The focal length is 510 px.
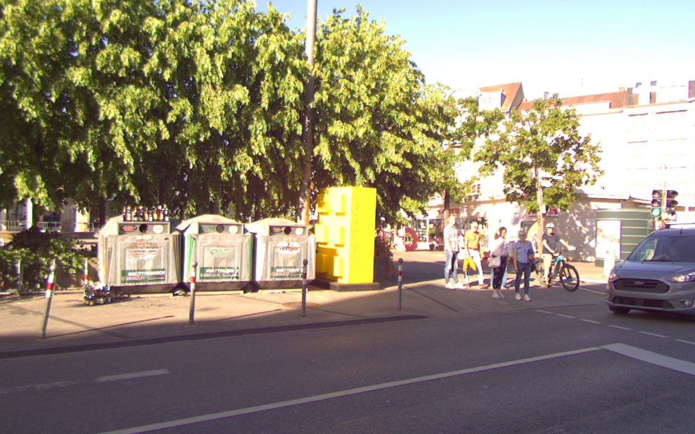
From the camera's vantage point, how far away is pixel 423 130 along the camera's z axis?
1386 centimetres

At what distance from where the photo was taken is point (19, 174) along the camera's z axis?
32.3 feet

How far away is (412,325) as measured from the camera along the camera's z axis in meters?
8.98

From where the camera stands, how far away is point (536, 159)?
941 inches

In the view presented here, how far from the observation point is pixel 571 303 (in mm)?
12756

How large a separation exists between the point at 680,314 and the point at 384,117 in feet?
26.2

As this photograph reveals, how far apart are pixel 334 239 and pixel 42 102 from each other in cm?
692

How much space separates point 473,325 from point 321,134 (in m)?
6.68

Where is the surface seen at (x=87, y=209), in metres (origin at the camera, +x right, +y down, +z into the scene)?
(-5.68, -0.16, 10.85)

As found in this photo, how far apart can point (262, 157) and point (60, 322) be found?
5.47 meters

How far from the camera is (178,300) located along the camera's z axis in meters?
10.2

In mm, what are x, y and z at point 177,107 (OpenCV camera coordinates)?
(-3620, -2225, 10695)

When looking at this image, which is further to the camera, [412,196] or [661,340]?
[412,196]

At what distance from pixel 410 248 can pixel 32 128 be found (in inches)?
1284

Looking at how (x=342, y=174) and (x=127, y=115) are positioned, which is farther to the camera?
(x=342, y=174)

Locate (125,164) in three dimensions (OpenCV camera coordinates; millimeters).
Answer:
(-4459, -1021, 10041)

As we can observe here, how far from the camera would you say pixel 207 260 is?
10539 millimetres

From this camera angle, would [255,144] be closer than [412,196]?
Yes

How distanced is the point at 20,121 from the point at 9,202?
1631mm

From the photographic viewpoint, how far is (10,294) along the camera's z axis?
9.83 m

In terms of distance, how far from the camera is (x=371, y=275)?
12.8m

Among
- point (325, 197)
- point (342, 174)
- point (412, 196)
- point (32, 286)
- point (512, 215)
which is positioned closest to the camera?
point (32, 286)

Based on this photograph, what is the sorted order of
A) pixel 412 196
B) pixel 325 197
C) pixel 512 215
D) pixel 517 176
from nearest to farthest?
pixel 325 197 → pixel 412 196 → pixel 517 176 → pixel 512 215
